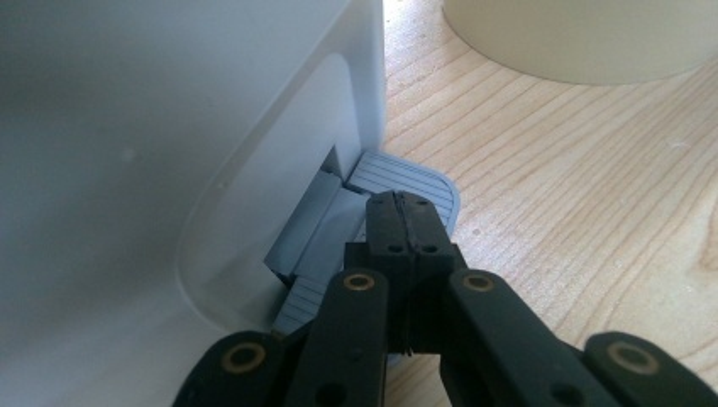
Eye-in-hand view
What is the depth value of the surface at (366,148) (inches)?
approx. 4.9 inches
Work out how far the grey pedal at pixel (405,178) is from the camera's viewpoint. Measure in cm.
approx. 12.0 centimeters
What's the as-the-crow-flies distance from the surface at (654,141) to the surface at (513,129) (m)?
approx. 0.050 meters
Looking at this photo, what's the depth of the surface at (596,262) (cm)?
approx. 11.9 centimeters
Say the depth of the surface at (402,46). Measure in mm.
approx. 177 millimeters
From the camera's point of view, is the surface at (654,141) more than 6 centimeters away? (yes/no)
yes
